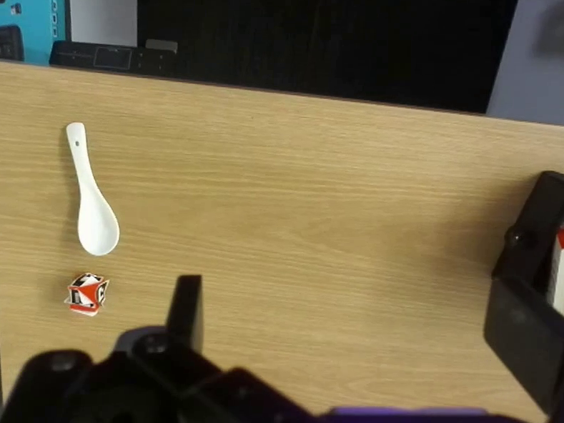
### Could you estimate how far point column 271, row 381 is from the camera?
I'd say 0.647 m.

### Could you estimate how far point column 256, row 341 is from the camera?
I'd say 0.628 m.

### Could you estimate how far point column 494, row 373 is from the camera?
I'd say 0.659 m.

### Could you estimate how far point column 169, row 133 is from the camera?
I'd say 0.541 m.

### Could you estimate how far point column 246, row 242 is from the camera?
I'd say 0.585 m.

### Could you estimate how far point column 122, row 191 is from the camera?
I'd say 0.558 m.

